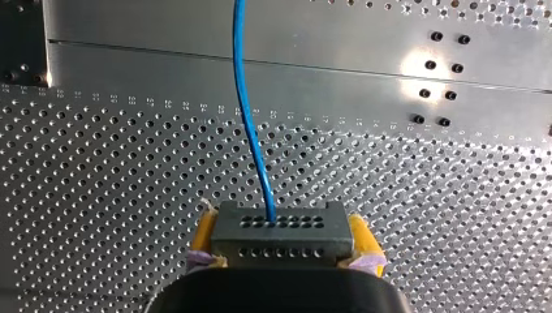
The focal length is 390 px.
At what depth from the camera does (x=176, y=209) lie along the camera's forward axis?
0.456 meters

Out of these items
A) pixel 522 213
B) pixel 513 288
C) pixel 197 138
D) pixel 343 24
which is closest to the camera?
pixel 343 24

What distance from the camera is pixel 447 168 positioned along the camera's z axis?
1.482 feet

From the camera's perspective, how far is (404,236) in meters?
0.479

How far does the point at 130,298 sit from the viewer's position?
48.4 cm

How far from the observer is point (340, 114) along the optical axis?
430mm

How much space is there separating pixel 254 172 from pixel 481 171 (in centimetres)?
26.1

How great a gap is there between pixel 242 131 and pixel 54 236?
25.5 centimetres

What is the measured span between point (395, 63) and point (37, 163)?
0.407m

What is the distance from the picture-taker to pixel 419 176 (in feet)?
1.491

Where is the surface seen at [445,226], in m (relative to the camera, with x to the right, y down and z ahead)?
(0.203, 0.071, 0.475)

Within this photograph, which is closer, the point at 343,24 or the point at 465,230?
the point at 343,24

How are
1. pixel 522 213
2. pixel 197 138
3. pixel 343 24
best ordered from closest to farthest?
pixel 343 24
pixel 197 138
pixel 522 213

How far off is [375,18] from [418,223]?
0.240m

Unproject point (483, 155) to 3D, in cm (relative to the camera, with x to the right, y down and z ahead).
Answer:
(23.4, -1.3, 44.8)

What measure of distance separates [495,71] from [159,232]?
1.358ft

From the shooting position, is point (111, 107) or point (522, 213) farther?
point (522, 213)

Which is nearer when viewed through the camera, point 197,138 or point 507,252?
point 197,138

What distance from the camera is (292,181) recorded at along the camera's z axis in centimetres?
45.2

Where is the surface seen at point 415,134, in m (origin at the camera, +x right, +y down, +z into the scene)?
(0.155, -0.036, 0.439)

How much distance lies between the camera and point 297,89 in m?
0.421

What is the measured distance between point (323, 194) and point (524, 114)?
23.7 centimetres

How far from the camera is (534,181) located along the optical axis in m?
0.459
